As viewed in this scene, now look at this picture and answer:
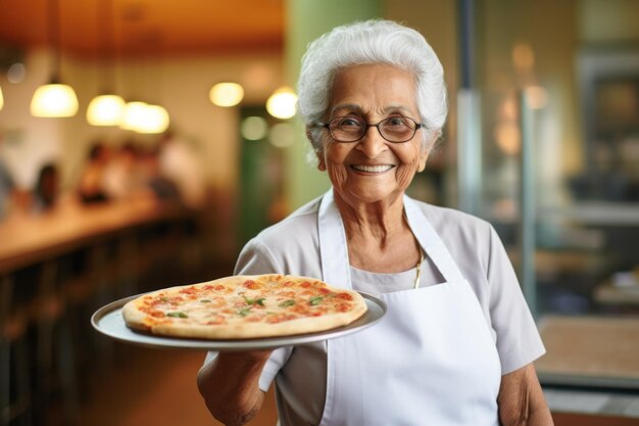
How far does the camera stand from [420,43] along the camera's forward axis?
1569 mm

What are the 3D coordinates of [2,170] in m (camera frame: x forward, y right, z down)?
(7.11, -2.91, -0.39)

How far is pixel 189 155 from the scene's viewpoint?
38.1ft

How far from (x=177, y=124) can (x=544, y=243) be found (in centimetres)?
876

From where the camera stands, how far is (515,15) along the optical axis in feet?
12.4

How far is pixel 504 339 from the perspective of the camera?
1.64 m

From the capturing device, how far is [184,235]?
34.3ft

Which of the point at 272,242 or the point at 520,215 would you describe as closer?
the point at 272,242

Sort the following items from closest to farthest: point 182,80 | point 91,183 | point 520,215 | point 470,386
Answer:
1. point 470,386
2. point 520,215
3. point 91,183
4. point 182,80

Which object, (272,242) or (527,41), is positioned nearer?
(272,242)

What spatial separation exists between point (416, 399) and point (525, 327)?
302mm

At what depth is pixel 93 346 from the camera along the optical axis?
634 cm

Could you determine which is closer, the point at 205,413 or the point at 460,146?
the point at 460,146

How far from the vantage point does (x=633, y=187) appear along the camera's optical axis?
13.8 ft

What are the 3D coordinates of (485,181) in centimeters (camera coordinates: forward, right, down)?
(398, 85, -16)

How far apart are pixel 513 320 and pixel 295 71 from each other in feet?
8.25

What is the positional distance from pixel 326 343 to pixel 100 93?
5918mm

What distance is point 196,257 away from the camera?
37.5 ft

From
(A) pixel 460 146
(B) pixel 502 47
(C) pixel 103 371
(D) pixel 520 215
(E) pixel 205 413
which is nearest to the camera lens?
(D) pixel 520 215

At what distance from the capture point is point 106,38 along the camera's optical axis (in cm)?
980

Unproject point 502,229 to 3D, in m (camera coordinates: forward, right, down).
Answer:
(3.99, 0.95, 0.08)

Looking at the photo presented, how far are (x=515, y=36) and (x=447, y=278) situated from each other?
2.57 m

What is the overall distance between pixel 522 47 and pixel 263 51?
7.94 meters
